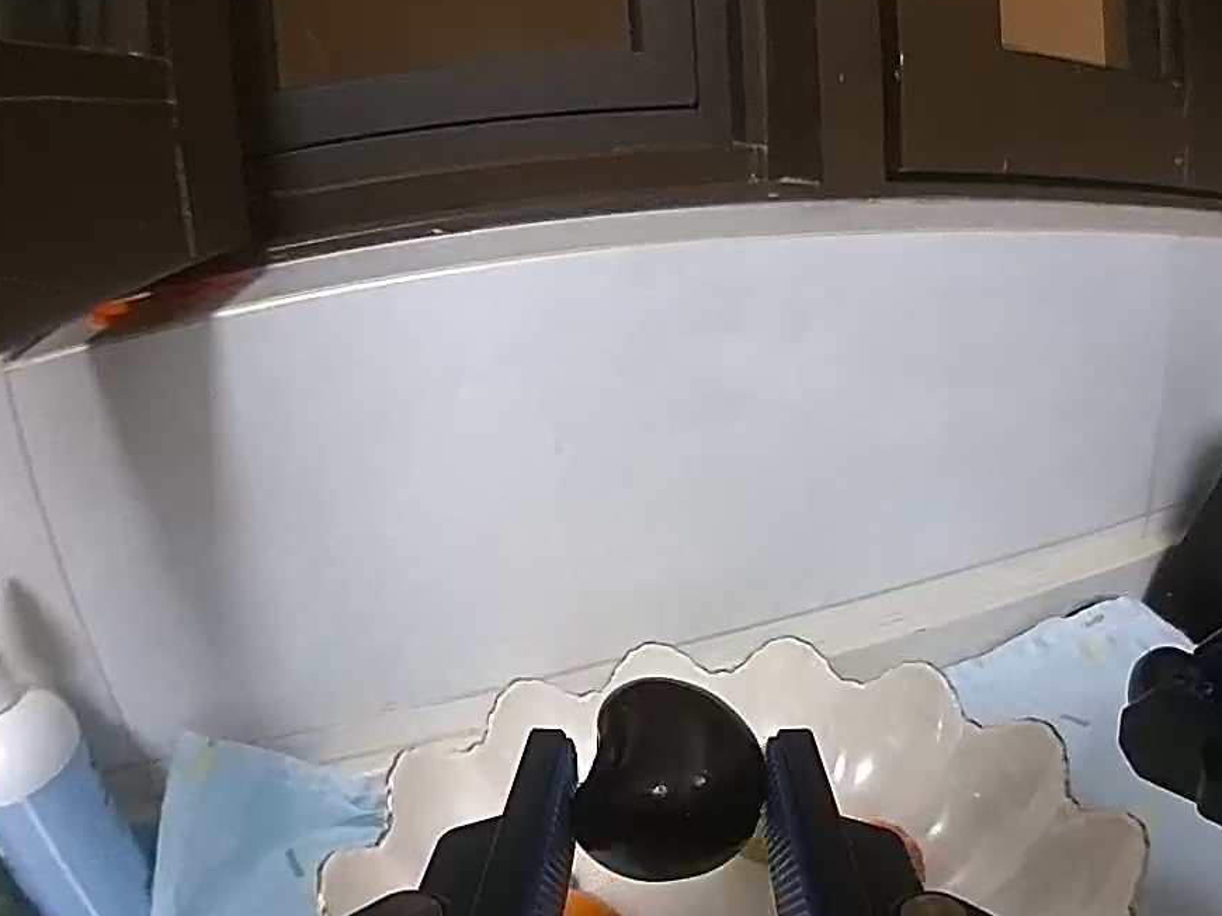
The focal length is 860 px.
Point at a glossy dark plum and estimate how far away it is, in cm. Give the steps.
Position in the image: (673, 798)
Edges: (646, 882), (702, 689)
Apparent size = sqrt((702 - 646)^2 + (882 - 689)^2) = 201 px
True size ≈ 2.8 cm
Depth = focal length * true size / apparent size = 860 * 2.8 / 201 = 12.0 cm
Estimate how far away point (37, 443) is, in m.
0.267
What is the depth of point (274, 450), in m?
0.307
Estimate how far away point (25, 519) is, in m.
0.275
